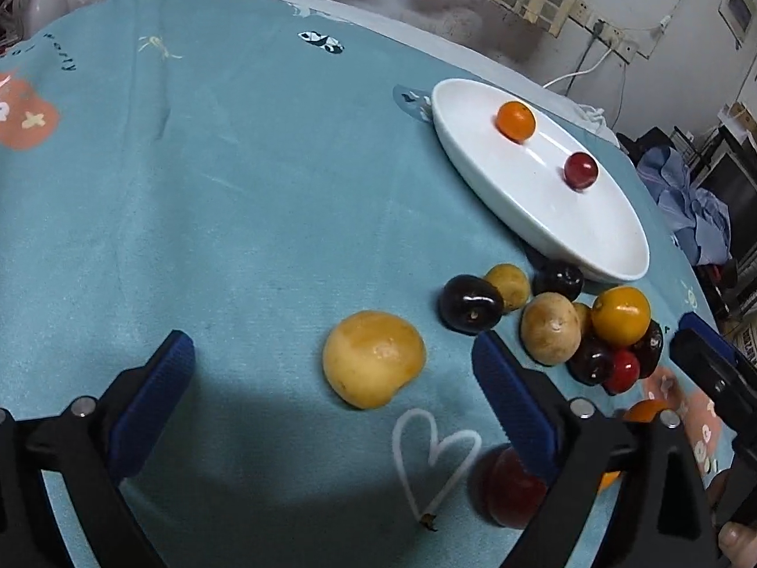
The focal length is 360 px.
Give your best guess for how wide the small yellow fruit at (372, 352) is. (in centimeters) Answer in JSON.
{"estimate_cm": 3.7}

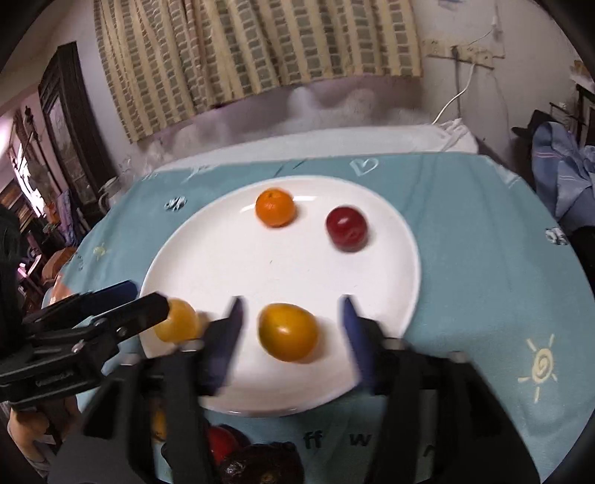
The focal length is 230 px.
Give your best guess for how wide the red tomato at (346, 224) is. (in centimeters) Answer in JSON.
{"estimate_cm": 3.6}

